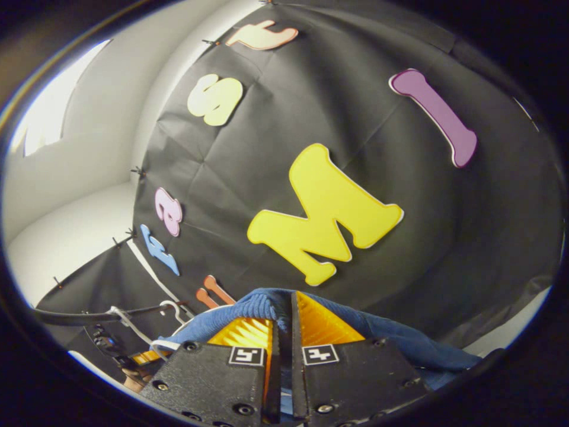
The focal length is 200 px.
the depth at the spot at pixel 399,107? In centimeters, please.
31 cm.

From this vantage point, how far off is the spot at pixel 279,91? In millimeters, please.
405 mm.

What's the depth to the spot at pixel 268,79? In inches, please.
16 in.

